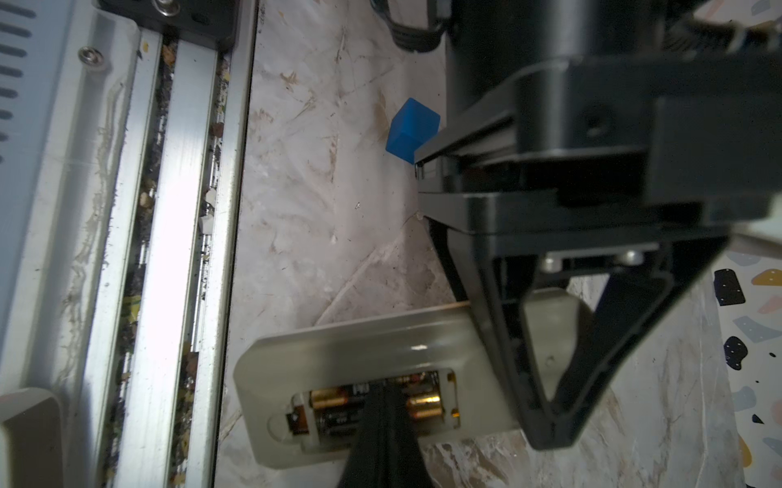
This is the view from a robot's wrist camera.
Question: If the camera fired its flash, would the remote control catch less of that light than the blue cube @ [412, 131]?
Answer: no

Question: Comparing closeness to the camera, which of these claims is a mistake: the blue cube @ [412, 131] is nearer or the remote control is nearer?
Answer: the blue cube is nearer

